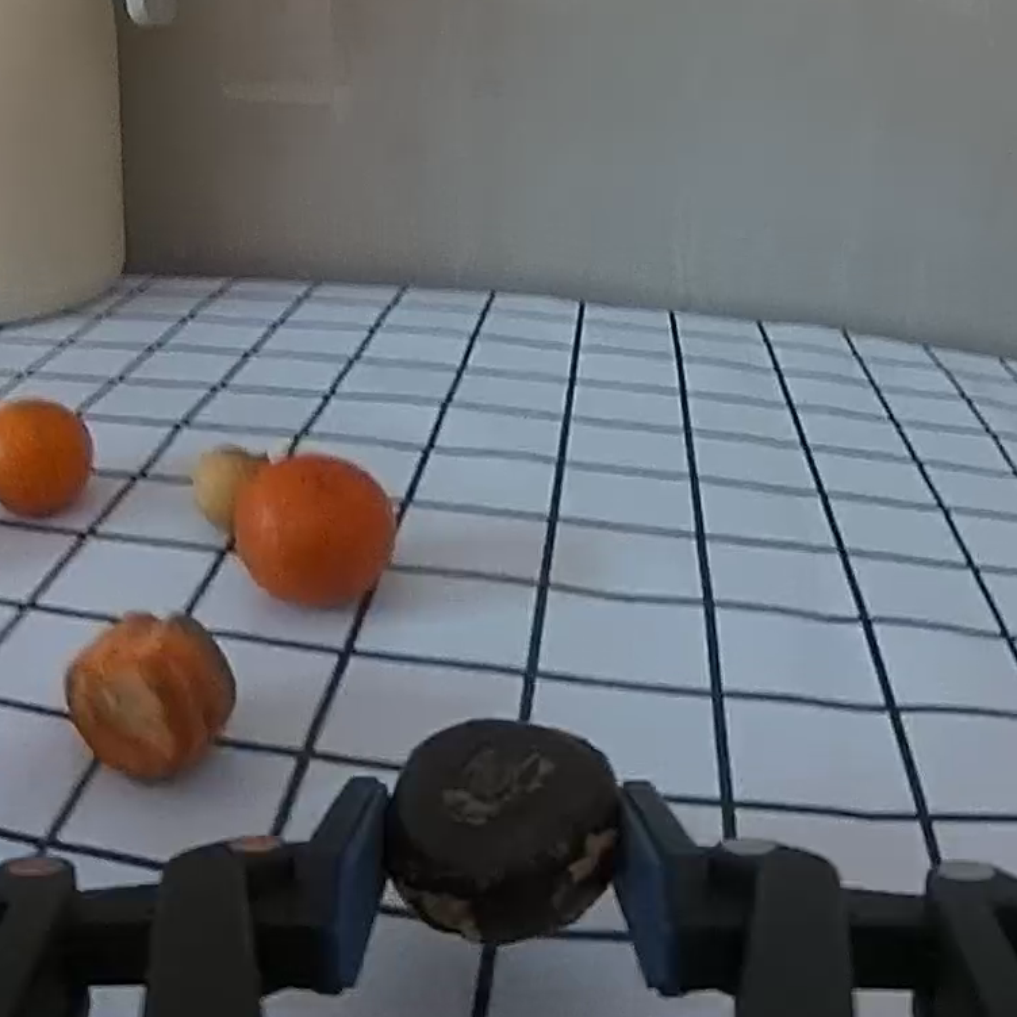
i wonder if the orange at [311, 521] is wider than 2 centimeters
yep

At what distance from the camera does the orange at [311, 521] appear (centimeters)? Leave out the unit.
25.5

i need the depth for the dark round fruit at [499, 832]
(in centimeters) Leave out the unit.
13.3

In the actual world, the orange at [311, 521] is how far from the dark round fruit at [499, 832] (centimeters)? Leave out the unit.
14.0

